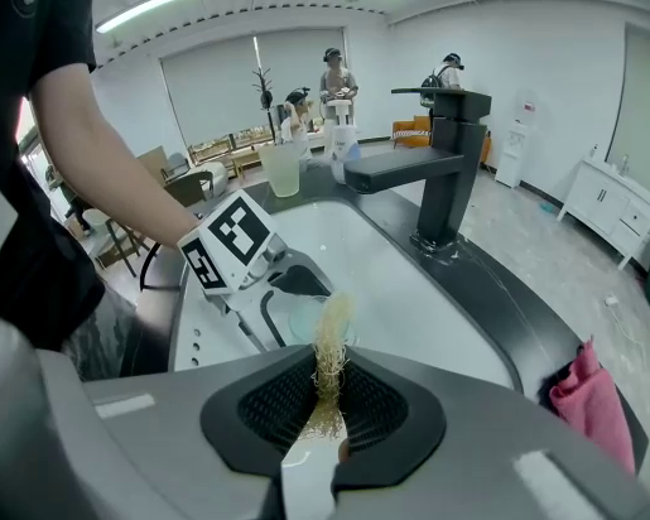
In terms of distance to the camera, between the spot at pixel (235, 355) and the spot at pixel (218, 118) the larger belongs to the spot at pixel (218, 118).
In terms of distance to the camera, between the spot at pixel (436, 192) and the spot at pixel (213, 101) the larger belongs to the spot at pixel (213, 101).
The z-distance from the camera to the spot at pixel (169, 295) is 0.233 m.
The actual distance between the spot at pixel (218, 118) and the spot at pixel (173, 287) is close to 4.191 m.
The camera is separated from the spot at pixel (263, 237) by 0.191 m.
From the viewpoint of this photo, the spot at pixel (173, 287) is 0.245 m away.
